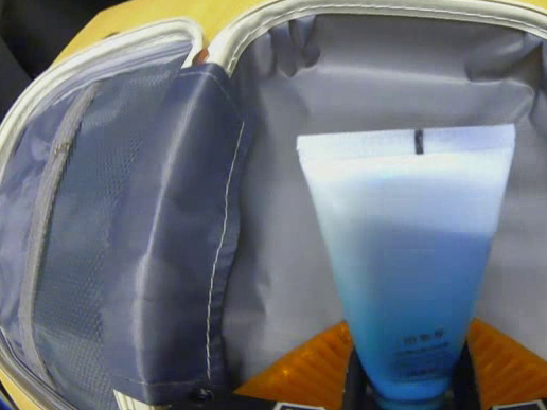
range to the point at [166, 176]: 0.124m.
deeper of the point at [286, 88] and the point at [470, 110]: The point at [286, 88].
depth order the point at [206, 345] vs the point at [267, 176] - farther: The point at [267, 176].
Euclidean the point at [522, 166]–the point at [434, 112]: 0.062m.
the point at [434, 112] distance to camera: 0.166m.
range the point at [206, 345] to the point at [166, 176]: 0.073m.
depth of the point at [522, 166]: 0.139m.
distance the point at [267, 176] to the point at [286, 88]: 0.063m.
